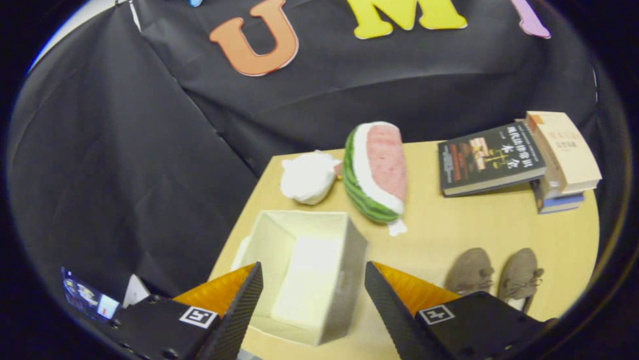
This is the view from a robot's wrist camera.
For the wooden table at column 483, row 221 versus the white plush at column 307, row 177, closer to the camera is the wooden table.
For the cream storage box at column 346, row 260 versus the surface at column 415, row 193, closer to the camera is the cream storage box at column 346, row 260.
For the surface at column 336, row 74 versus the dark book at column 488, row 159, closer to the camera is the dark book at column 488, row 159.
